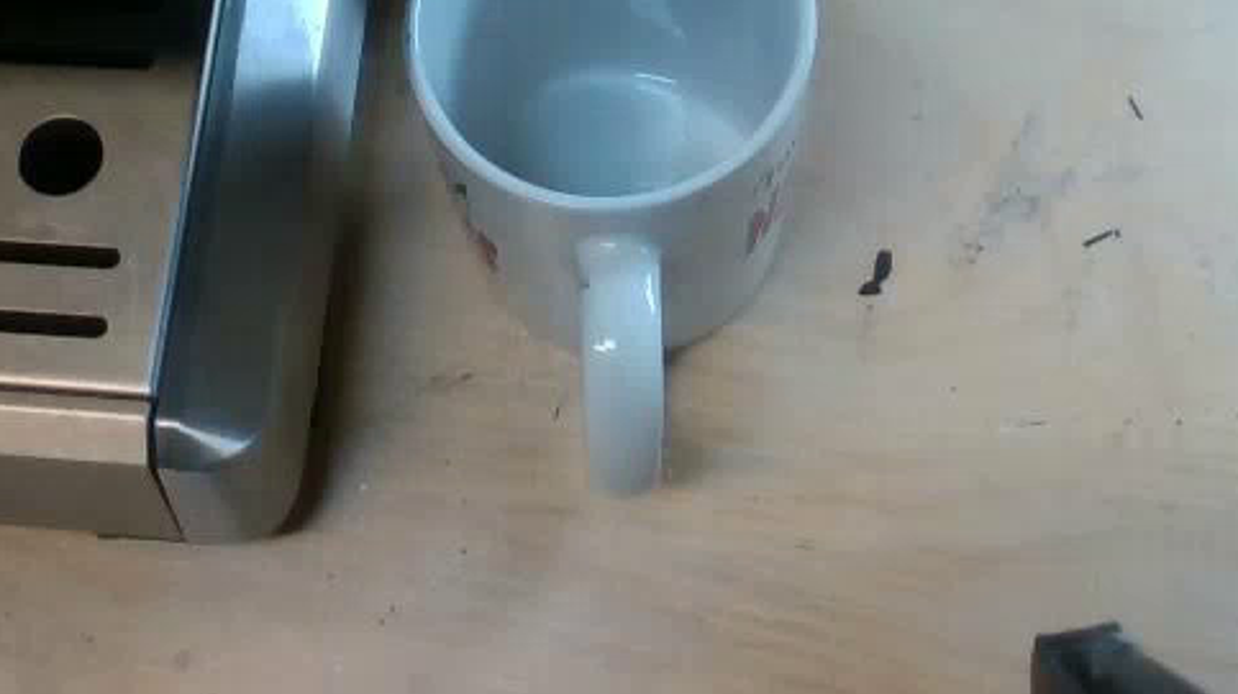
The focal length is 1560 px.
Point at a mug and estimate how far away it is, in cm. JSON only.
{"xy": [613, 62], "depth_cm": 38.9}
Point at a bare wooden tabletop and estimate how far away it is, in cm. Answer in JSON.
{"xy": [1062, 126], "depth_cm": 40.0}
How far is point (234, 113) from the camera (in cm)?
35.2
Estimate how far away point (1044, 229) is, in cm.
39.2
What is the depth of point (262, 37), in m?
0.358
